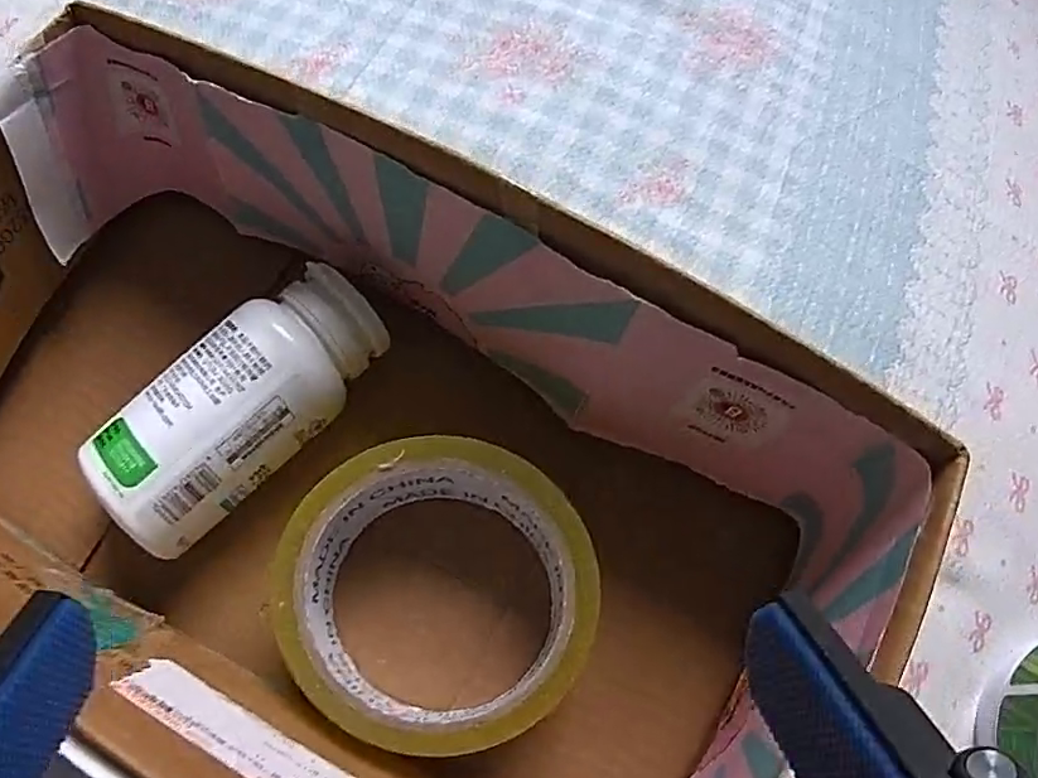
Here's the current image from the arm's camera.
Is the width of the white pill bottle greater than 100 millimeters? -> No
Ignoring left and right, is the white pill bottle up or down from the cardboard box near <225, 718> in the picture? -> Up
